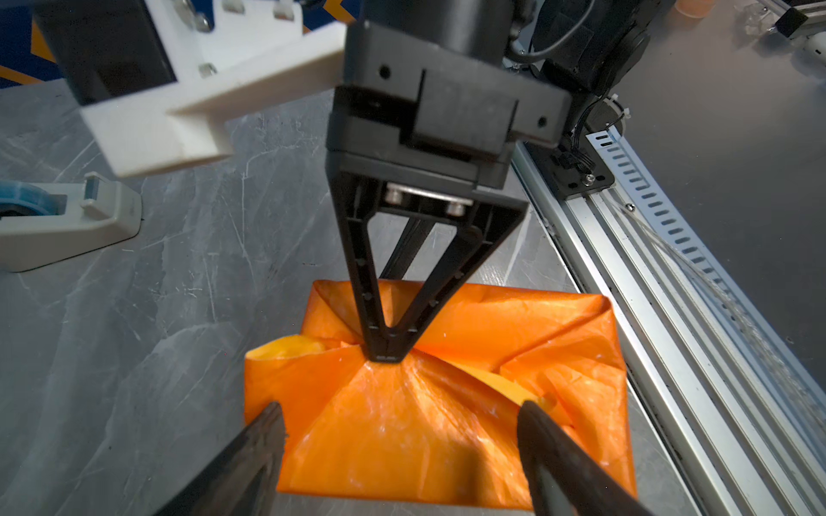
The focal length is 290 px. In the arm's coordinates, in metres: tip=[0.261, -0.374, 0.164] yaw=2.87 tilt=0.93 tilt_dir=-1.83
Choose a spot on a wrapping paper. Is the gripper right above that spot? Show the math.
Wrapping paper: at (405, 431)
Going straight down, the gripper lands at: (405, 414)
Error right in the image ≈ 0.000 m
Error up in the image ≈ -0.005 m
Image right, in the arm's axes = (cos(yaw), sin(yaw)) = (cos(2.87), sin(2.87)) = (-0.963, 0.268)
Image up, in the arm's axes = (-sin(yaw), cos(yaw)) = (-0.268, -0.963)
Move = error right × image right + error up × image up = 0.000 × (-0.963, 0.268) + (-0.005) × (-0.268, -0.963) = (0.001, 0.005) m
Target = tip + move = (0.261, -0.374) + (0.001, 0.005) = (0.262, -0.369) m
Length of the move = √(0.001² + 0.005²) = 0.005 m
Lined up (within 0.02 m)? 0.005 < 0.02, so yes
